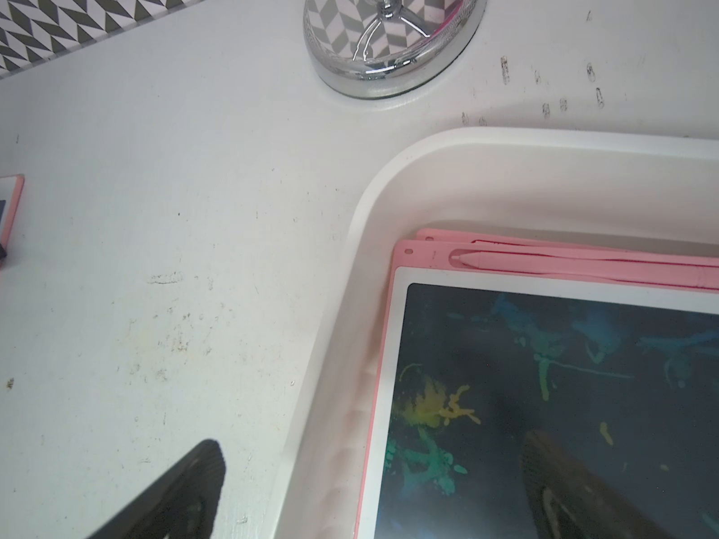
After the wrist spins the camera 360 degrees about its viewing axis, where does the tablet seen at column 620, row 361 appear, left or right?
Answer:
Right
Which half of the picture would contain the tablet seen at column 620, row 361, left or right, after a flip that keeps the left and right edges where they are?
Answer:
Right
